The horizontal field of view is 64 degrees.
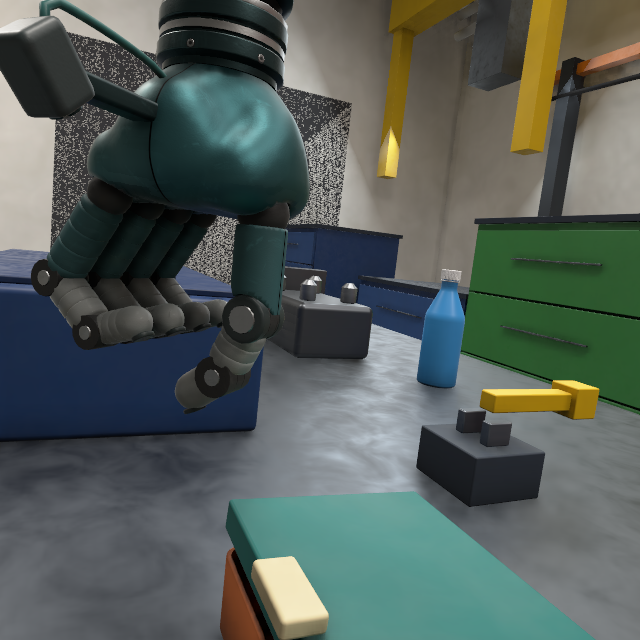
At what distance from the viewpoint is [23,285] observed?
1.653ft

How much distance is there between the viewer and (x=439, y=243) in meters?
5.73

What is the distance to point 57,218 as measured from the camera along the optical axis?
13.733 feet

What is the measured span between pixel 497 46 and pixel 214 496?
3933 millimetres

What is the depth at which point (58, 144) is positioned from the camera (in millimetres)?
4105

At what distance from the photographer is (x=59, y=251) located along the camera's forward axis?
0.23m

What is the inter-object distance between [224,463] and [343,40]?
5241 millimetres

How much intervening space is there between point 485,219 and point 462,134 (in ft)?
11.86

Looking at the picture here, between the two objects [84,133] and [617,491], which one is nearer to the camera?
[617,491]

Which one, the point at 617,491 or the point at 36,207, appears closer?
the point at 617,491

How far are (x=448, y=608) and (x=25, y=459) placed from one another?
1.391 feet

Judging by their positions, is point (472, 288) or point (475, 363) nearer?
point (475, 363)

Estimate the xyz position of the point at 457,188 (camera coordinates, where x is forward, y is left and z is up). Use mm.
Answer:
(5495, -1488, 1423)

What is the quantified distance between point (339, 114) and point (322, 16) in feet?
2.89

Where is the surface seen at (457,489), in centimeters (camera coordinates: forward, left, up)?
(49.9, -13.5, -16.6)

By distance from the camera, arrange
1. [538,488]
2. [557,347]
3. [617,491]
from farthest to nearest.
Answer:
[557,347] → [617,491] → [538,488]

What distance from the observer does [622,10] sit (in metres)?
3.83

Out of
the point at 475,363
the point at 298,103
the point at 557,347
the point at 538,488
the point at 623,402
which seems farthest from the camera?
the point at 298,103

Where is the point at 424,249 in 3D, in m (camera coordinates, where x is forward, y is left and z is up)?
(5.662, -1.165, 0.786)

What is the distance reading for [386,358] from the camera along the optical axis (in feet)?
3.88

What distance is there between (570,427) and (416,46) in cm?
538.1

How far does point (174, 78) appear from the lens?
20.6 centimetres

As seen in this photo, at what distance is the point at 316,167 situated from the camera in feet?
16.42
